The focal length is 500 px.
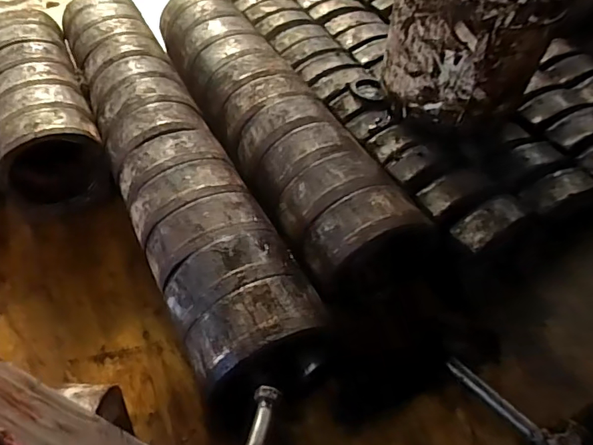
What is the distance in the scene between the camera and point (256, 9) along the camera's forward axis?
51.47 inches

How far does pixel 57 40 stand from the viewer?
3.827ft

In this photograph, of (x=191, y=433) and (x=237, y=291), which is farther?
(x=191, y=433)

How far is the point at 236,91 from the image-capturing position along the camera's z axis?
1.032m

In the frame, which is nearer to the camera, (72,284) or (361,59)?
(72,284)

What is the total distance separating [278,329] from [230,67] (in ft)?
2.021

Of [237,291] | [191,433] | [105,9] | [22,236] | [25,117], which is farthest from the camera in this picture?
[105,9]

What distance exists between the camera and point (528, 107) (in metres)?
1.093

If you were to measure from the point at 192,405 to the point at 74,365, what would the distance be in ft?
0.746

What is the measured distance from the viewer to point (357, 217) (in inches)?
32.50

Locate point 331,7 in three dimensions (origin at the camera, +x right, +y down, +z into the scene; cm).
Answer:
(9.2, -56.8, 130.4)

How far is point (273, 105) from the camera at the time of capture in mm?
992

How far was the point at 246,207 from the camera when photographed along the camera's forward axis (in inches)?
33.61

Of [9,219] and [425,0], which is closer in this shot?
[425,0]

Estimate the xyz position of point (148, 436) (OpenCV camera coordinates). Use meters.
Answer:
(-0.243, 0.348, 0.832)

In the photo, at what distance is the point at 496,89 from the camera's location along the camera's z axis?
90.7 cm

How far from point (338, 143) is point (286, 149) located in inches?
3.79

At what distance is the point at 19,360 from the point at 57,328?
0.272 ft

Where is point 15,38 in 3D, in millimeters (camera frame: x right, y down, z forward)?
(-671, -438, 1096)

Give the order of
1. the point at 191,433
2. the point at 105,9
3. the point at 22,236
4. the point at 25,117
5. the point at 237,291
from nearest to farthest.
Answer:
the point at 237,291 → the point at 191,433 → the point at 25,117 → the point at 22,236 → the point at 105,9

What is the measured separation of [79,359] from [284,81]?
2.192 feet

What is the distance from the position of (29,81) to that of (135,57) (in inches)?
9.18

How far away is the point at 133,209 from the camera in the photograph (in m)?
0.877
